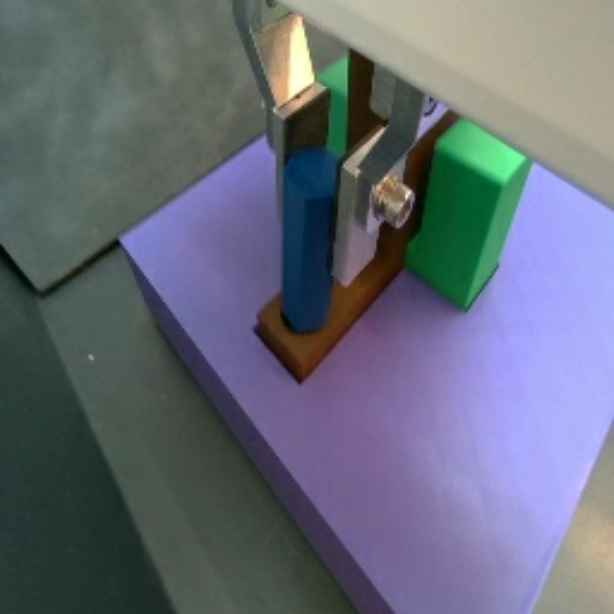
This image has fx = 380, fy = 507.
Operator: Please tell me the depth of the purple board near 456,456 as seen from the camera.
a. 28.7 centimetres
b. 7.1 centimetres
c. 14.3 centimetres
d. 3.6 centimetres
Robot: c
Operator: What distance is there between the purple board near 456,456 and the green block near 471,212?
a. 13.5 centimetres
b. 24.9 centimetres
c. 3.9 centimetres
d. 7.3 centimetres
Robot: d
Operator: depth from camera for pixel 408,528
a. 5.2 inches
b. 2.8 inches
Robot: a
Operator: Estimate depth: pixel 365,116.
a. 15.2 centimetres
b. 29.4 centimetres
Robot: a
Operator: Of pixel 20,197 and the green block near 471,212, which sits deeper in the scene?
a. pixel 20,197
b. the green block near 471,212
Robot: a
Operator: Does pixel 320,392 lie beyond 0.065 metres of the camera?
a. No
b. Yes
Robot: b
